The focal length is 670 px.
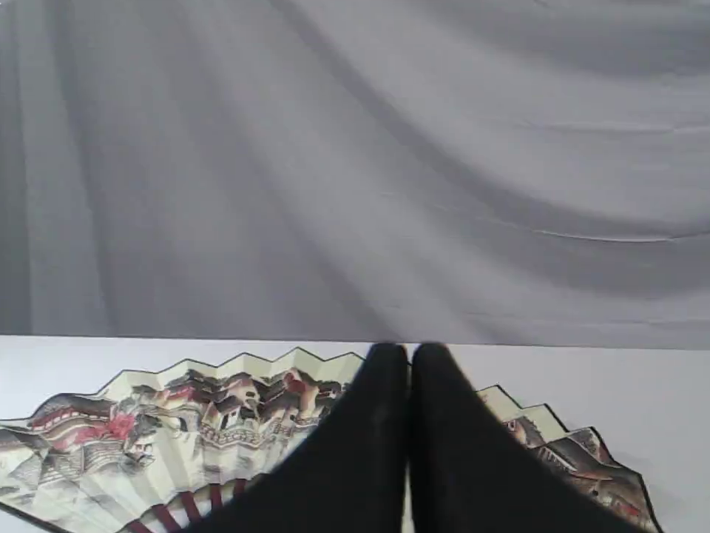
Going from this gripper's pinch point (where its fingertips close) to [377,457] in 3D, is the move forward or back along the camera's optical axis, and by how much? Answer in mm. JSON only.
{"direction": "back", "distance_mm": 44}

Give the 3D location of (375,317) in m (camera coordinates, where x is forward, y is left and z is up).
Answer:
(1.663, -0.051, -0.127)

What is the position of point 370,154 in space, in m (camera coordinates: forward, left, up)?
(1.508, -0.034, 0.254)

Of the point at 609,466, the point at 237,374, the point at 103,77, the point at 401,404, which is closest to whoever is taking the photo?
the point at 401,404

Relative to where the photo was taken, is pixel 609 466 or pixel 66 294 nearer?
pixel 609 466

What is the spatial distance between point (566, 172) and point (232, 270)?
2.661 feet

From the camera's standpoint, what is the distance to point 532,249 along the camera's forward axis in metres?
1.58

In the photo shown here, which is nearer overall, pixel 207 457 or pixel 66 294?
pixel 207 457

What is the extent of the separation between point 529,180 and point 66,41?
1.03 meters

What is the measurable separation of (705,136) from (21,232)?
5.035 feet

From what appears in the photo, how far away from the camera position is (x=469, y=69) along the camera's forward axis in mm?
1413

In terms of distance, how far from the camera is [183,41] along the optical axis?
4.623 feet

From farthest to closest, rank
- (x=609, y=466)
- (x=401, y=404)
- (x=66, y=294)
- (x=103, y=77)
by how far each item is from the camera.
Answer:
(x=66, y=294) → (x=103, y=77) → (x=609, y=466) → (x=401, y=404)

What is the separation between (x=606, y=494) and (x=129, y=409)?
420mm

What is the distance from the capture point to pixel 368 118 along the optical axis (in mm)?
1473

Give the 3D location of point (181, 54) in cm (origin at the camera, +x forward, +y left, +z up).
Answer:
(142.1, 36.2, 44.5)

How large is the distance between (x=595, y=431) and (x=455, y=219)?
40.75 inches

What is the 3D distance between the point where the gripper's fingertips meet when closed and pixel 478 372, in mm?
586

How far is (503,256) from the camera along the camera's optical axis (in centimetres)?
159.2

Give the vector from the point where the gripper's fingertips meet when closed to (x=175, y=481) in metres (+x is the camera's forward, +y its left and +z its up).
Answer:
(0.429, 0.148, -0.144)

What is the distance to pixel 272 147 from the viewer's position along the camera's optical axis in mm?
1506

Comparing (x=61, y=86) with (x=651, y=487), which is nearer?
(x=651, y=487)

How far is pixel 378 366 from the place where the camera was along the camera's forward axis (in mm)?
107

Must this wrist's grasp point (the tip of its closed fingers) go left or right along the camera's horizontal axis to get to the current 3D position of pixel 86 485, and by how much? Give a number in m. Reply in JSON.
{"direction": "left", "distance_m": 0.217}

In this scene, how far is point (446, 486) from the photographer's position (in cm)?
7.1

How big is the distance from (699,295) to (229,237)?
3.755ft

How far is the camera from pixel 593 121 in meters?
1.44
